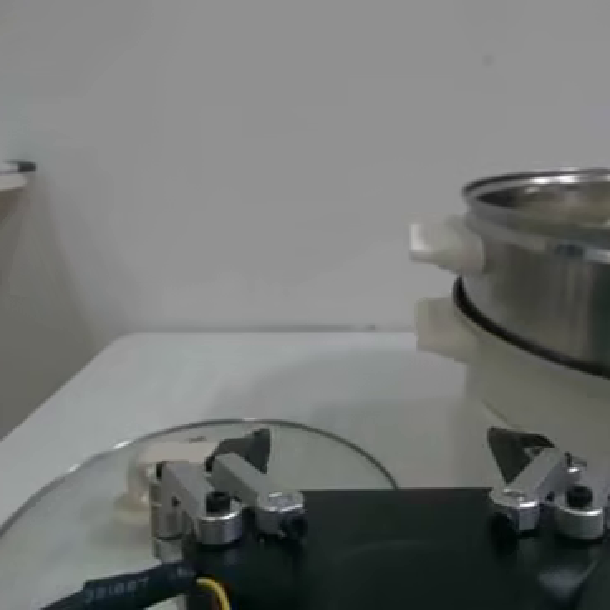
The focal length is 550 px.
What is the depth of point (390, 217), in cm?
66.4
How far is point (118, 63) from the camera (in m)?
0.62
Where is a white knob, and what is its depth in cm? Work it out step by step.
Pixel: (445, 244)
Edge pixels: (410, 246), (483, 246)
Span in pixels = 483 - 410 = 73 px
Real span ~ 4.5 cm
Depth = focal length * real span / span in pixels = 550 * 4.5 / 73 = 33.9 cm
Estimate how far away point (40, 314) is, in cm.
73.1
